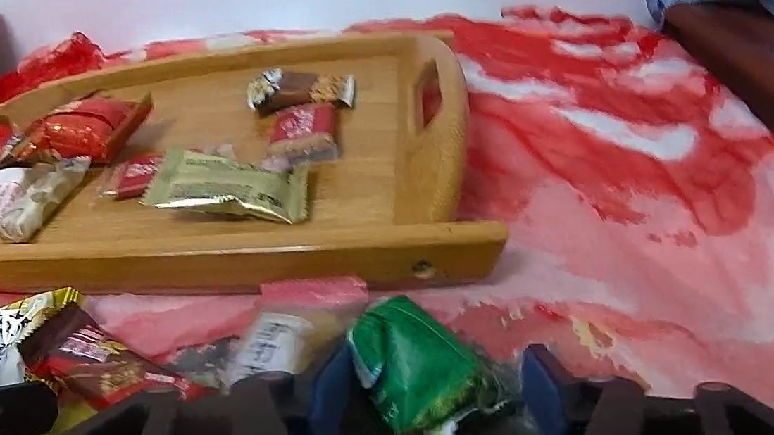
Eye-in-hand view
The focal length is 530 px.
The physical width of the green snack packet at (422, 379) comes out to 2.9 centimetres.
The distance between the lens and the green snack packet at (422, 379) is 13.3 centimetres.
